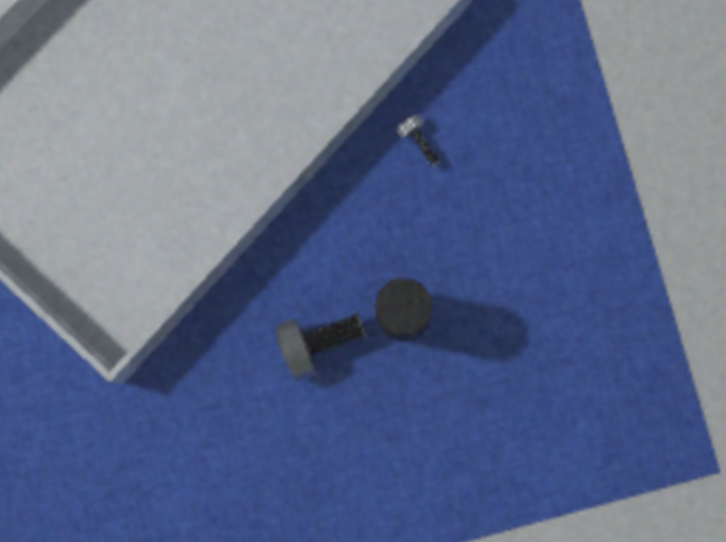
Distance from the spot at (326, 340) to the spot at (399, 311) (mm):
60
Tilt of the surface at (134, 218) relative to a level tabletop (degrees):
0
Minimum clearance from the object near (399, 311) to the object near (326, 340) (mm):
8
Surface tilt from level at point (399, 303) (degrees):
0
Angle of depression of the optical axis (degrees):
84
